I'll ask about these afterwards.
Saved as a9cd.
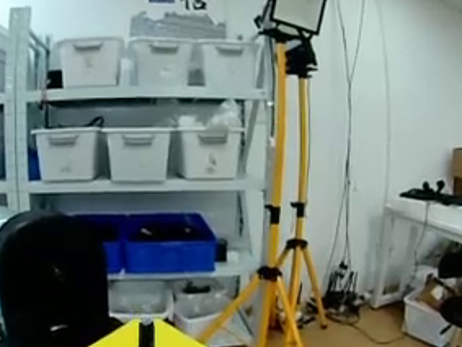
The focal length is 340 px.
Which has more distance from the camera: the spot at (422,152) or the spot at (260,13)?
the spot at (422,152)
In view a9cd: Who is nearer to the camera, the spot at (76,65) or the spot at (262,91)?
the spot at (76,65)
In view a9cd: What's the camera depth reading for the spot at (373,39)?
8ft
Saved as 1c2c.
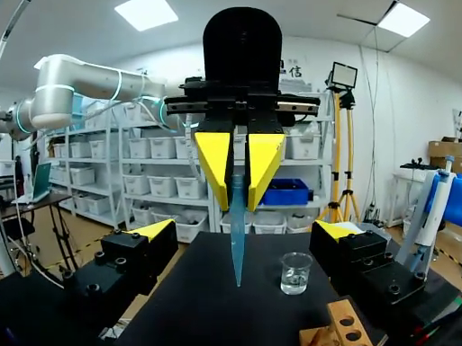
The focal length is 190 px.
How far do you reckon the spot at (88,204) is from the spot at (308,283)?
10ft
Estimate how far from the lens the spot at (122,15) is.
4ft
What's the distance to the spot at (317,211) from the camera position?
7ft
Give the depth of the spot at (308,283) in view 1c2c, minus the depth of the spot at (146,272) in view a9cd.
-4ft
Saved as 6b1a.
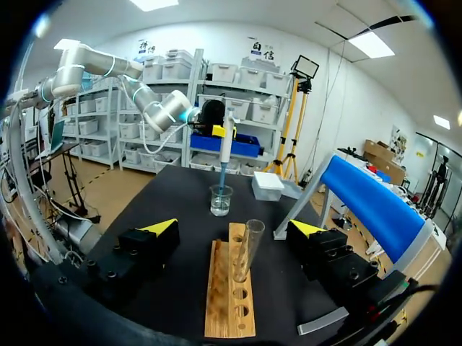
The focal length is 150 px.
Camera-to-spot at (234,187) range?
2ft
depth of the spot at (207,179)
2ft
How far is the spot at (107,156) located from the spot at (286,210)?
10ft
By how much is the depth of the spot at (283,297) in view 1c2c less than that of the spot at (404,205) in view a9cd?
6ft
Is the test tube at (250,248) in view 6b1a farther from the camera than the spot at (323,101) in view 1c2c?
nope
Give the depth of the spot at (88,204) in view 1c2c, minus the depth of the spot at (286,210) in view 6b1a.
6ft
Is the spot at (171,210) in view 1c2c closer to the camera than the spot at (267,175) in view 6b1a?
nope
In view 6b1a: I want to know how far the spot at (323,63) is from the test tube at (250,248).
10ft
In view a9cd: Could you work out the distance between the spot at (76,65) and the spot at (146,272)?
3ft
